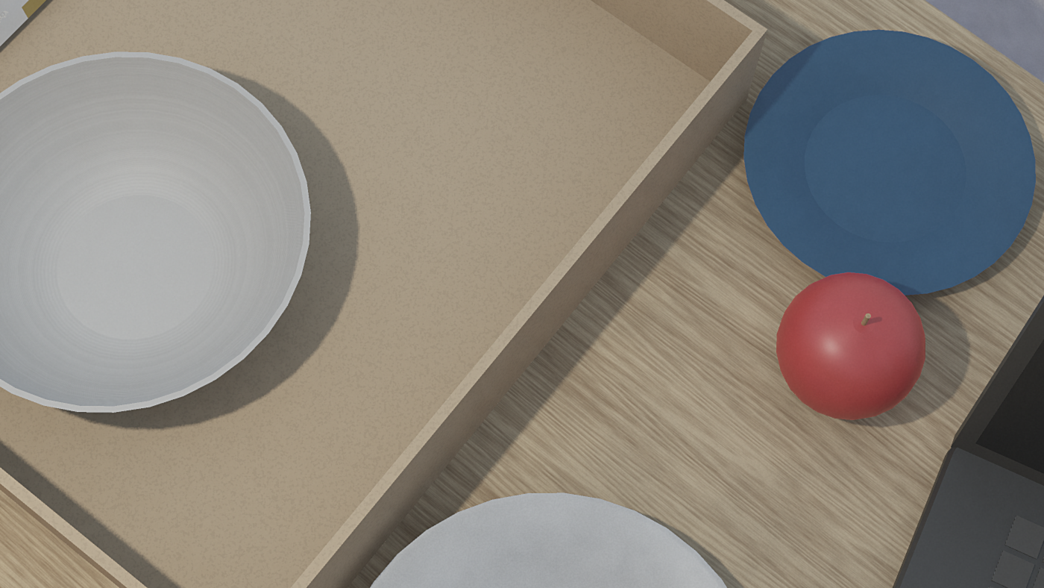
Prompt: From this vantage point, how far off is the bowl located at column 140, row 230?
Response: about 90.3 cm

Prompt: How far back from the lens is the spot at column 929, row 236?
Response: about 91.2 cm

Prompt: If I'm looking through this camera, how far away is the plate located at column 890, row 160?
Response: about 92.7 cm

